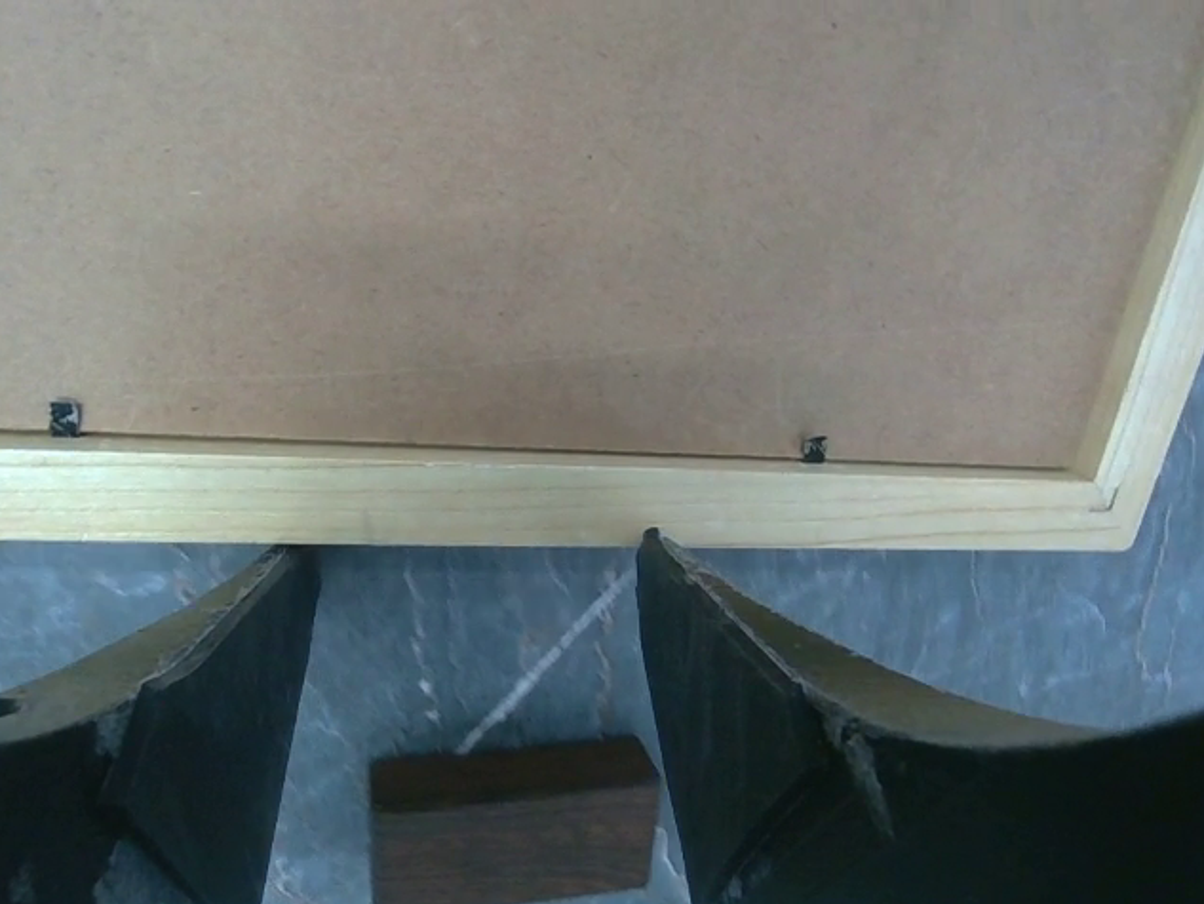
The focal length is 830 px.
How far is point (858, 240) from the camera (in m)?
0.145
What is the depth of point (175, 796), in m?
0.081
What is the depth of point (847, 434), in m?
0.158
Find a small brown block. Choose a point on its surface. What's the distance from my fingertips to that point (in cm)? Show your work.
Where the fingertips would meet: at (471, 552), depth: about 15.0 cm
Small brown block: at (516, 826), depth: about 16.6 cm
Forward = object depth - fingertip depth = 16.6 - 15.0 = 1.6 cm
Right of the fingertips: about 0.9 cm
Down from the fingertips: about 5.8 cm
Total distance = sqrt(forward^2 + right^2 + down^2) = sqrt(1.6^2 + 0.9^2 + 5.8^2) = 6.1 cm
